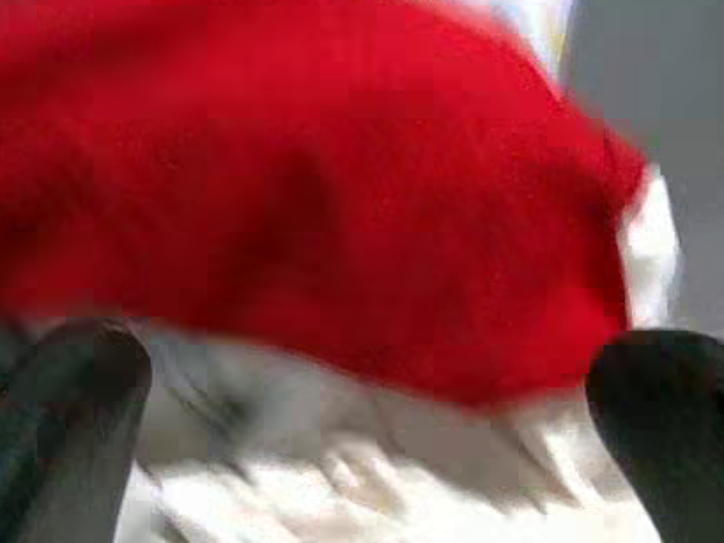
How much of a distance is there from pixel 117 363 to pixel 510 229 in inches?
5.10

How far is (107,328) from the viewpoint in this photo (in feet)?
0.307

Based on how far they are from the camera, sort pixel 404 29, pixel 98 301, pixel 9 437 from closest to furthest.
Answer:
pixel 9 437, pixel 98 301, pixel 404 29

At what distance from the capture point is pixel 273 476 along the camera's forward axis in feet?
0.723

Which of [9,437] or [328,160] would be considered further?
[328,160]

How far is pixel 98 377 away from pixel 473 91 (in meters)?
0.150

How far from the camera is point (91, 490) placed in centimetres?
7.7

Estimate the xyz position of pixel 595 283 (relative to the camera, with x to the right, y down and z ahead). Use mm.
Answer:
(67, 4, 211)

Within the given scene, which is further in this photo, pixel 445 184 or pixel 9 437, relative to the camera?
pixel 445 184

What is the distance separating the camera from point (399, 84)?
195 millimetres

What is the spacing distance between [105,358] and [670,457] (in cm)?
7.0

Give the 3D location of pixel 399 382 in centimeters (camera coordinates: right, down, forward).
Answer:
(1.0, 3.1, 19.4)

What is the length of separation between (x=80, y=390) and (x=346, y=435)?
16.7 cm

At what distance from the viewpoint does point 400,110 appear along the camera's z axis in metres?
0.189

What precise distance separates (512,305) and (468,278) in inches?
0.61

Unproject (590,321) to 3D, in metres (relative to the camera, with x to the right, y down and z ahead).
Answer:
(0.065, 0.015, 0.208)

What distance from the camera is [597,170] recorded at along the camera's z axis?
0.208 meters

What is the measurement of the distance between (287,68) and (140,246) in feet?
0.200

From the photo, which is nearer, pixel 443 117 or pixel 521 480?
pixel 443 117

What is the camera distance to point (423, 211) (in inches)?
7.36

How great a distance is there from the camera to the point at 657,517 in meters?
0.091

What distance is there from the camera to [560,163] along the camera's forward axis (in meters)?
0.203

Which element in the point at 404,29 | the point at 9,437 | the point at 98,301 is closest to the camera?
the point at 9,437
